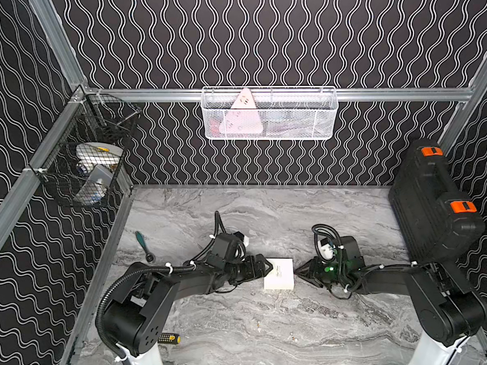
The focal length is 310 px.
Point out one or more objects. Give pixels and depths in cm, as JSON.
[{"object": "pink triangular card", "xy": [246, 117], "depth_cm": 87.8}, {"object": "green handled screwdriver", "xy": [141, 239], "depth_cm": 106.0}, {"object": "black wire mesh basket", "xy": [85, 164], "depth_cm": 83.9}, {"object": "black plastic tool case", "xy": [423, 196], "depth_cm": 92.2}]
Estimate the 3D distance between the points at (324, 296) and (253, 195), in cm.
48.0
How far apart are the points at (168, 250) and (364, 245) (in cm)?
67.6
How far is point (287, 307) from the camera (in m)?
0.92
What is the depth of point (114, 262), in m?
1.02
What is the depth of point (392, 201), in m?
1.13
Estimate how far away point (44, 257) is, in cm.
79.9
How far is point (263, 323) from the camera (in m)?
0.89
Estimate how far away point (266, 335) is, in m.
0.87
